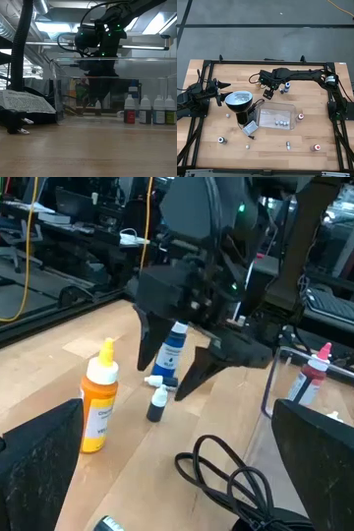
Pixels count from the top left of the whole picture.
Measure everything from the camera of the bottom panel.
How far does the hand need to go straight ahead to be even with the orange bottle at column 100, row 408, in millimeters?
Roughly 169 mm.

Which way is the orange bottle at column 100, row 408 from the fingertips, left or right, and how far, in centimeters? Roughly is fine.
Left by 5 cm.

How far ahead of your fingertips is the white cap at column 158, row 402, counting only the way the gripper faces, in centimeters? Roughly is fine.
Roughly 26 cm.

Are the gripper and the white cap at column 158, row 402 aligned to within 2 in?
No.

